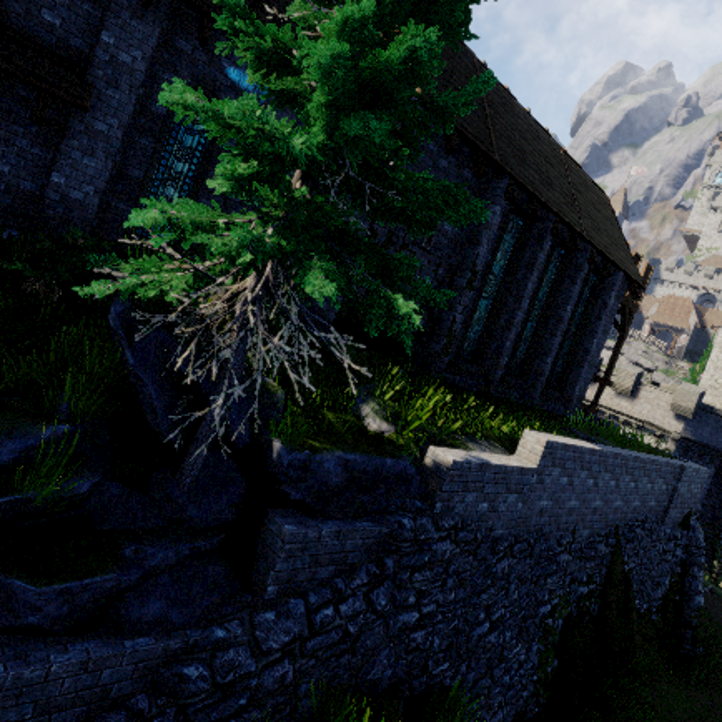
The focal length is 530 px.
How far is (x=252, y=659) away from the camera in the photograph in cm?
671

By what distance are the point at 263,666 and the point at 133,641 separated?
1.73 metres

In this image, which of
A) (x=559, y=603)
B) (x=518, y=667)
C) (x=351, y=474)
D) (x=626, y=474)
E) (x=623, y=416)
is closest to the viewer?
(x=351, y=474)

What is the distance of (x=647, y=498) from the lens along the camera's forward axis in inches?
667

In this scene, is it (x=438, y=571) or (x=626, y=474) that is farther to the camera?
(x=626, y=474)

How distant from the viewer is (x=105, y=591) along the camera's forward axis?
5.58 metres

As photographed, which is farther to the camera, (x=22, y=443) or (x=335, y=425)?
(x=335, y=425)

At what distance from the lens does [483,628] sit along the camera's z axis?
10.8 meters

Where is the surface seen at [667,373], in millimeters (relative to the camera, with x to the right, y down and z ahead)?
(38521, 1113, 70877)

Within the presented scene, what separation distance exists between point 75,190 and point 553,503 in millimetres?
12072

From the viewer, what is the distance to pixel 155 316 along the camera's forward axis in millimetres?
6555

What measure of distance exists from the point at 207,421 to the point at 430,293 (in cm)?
330

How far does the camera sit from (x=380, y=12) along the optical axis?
5552 mm

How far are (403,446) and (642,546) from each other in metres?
11.7

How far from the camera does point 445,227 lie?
14.0m

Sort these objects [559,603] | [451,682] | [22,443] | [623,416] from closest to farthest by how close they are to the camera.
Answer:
[22,443]
[451,682]
[559,603]
[623,416]

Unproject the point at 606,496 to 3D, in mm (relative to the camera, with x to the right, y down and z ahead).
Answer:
(6150, 3330, 14416)

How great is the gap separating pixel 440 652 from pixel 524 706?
4.21 meters

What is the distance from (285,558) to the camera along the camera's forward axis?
22.8ft

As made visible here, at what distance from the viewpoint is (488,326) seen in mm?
16649

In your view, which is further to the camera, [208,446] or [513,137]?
[513,137]

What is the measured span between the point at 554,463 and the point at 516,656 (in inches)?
160

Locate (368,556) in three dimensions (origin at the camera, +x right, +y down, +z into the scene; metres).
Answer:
(0.08, 2.81, 8.17)
